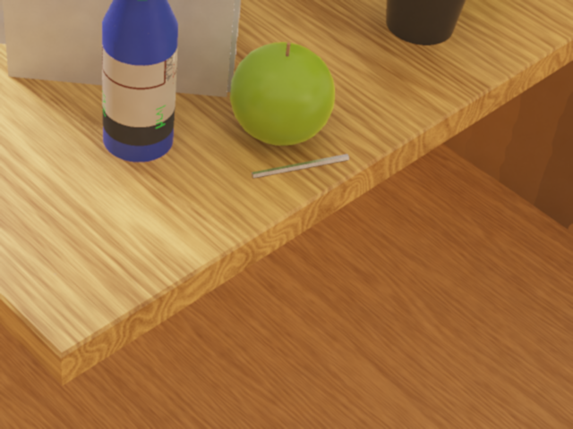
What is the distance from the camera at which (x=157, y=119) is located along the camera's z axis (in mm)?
834

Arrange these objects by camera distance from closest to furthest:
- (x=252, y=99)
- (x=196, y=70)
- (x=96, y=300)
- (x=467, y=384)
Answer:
(x=96, y=300) < (x=252, y=99) < (x=196, y=70) < (x=467, y=384)

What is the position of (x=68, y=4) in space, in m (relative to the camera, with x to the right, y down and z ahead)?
(-0.150, -0.144, 0.861)

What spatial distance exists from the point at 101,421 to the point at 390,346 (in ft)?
1.442

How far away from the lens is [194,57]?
2.919 feet

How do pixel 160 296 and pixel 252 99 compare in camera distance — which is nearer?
pixel 160 296

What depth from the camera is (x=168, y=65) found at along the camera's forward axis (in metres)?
0.809

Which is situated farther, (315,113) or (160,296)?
(315,113)

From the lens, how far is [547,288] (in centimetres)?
196.7

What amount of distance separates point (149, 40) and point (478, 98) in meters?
0.281

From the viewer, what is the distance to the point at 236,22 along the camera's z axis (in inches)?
34.45

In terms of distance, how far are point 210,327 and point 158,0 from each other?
1.104 m

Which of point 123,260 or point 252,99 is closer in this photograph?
point 123,260

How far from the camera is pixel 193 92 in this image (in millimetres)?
912

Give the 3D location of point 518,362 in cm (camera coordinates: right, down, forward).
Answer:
(34.3, 21.9, 185.4)

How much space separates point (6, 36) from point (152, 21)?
0.150m

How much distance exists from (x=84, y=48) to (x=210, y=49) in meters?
0.090

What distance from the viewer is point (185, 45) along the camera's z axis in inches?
34.73

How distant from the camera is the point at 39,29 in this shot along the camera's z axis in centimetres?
87.7

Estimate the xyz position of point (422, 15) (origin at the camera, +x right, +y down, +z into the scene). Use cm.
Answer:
(10.4, -15.2, 95.8)

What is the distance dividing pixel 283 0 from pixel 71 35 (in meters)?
0.202

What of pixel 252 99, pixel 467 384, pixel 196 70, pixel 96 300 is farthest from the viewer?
pixel 467 384

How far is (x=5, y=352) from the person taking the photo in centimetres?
177.5
